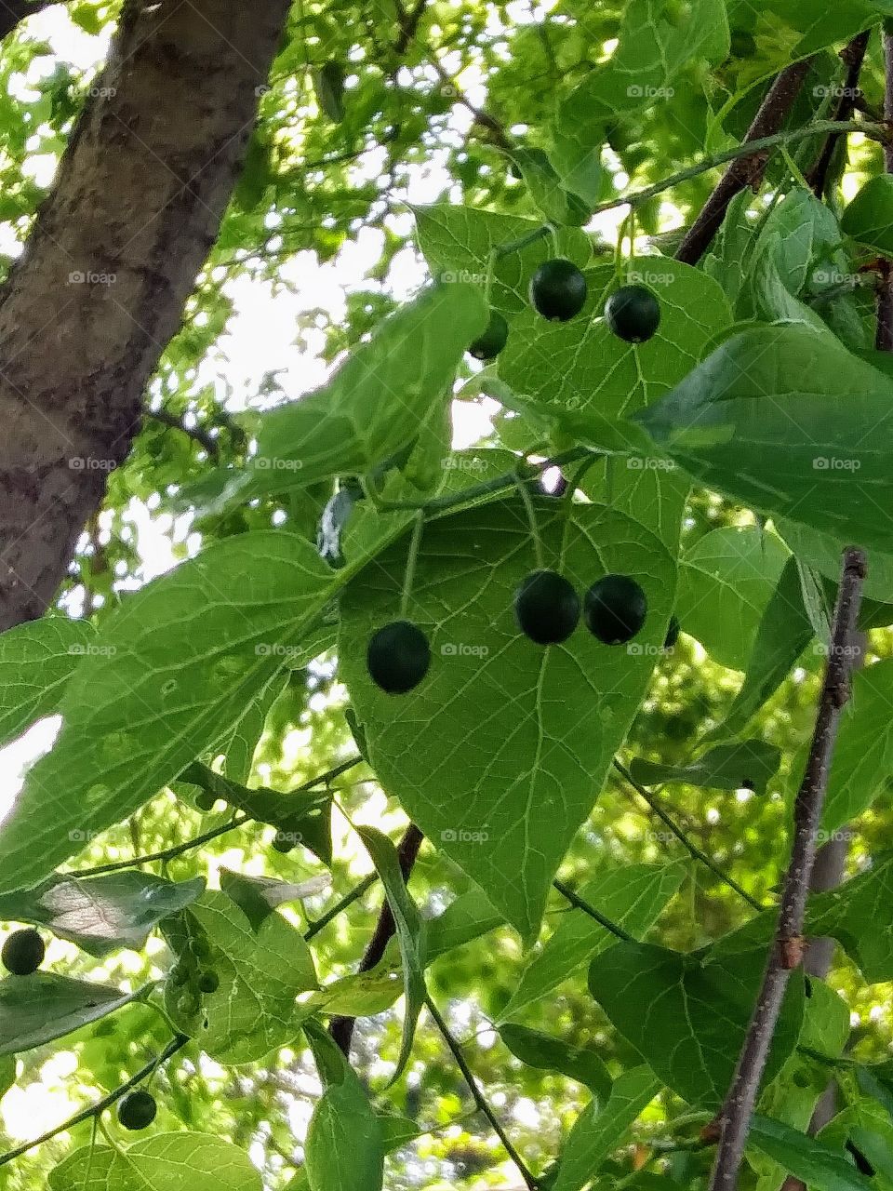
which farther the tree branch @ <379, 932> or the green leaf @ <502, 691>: tree branch
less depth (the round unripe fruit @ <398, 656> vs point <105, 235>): round unripe fruit @ <398, 656>
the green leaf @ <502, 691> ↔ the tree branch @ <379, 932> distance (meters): 0.104
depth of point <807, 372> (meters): 0.205
